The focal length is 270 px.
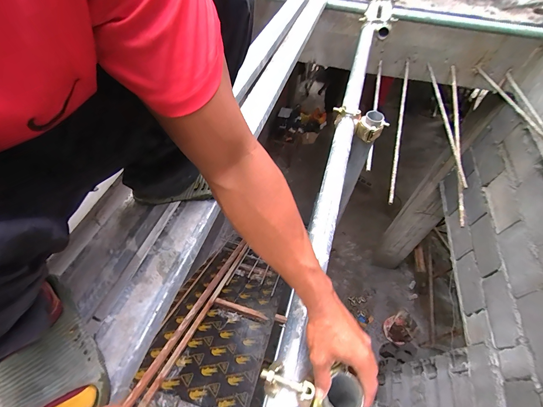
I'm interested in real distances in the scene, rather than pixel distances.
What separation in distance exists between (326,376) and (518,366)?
1941 mm

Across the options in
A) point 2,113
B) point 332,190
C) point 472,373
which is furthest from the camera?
point 472,373

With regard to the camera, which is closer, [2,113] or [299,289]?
[2,113]

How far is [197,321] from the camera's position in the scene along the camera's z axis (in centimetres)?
264.4

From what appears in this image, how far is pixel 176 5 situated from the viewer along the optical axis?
0.626ft

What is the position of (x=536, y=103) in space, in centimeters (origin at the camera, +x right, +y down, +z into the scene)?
(171.9, -64.8, 174.3)

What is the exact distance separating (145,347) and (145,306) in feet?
0.204

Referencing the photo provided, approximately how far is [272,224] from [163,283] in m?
0.280

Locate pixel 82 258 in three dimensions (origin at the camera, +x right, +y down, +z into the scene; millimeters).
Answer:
(-348, 102, 492)

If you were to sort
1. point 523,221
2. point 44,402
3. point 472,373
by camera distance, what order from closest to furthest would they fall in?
point 44,402 < point 523,221 < point 472,373

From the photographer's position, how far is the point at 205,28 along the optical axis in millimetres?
219

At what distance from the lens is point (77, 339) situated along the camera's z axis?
38.1cm

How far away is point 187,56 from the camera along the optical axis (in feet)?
0.692

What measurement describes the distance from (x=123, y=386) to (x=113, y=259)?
0.208 m

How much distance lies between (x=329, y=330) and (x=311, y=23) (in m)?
2.299

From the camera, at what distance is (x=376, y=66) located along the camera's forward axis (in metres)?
2.359

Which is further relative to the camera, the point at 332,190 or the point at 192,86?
the point at 332,190

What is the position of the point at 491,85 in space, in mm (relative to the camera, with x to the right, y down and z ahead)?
(1773, -949, 2167)

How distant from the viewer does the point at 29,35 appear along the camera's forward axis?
15.7 cm

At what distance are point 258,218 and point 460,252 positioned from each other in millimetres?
2691

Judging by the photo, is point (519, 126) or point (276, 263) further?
point (519, 126)

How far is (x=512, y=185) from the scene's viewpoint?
1915 mm

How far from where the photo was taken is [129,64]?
0.199 metres
